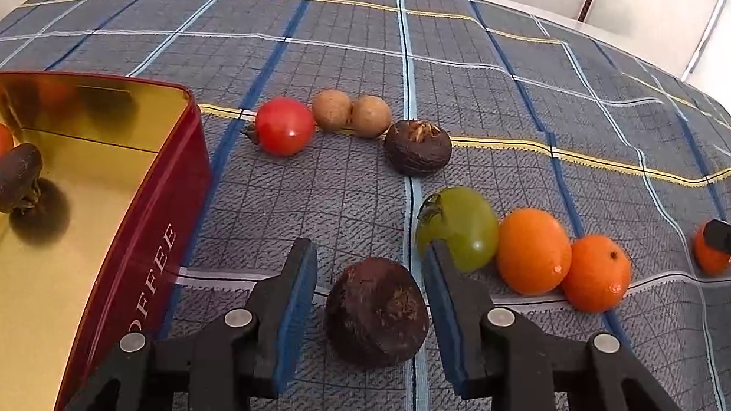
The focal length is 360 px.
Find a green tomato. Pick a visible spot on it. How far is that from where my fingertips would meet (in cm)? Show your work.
Where the fingertips would meet: at (372, 250), depth ≈ 13.1 cm
Green tomato: at (458, 217), depth ≈ 14.5 cm
Ahead = object depth - fingertip depth = 14.5 - 13.1 = 1.4 cm
Right of the fingertips ≈ 3.5 cm
Down from the fingertips ≈ -1.0 cm
Distance = √(ahead² + right² + down²) = √(1.4² + 3.5² + (-1.0)²) = 3.9 cm
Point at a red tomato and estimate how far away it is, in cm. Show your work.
Position in the image: (285, 124)
Edge pixels: (258, 111), (308, 142)
Span in pixels = √((308 - 258)² + (142 - 111)²) = 59 px
Physical span ≈ 3.1 cm
Depth = focal length × physical span / span in pixels = 360 × 3.1 / 59 = 18.9 cm
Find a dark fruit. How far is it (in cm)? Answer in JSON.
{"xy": [376, 312], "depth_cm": 10.3}
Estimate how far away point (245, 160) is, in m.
0.188
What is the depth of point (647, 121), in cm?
30.5
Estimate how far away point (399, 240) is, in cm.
16.7
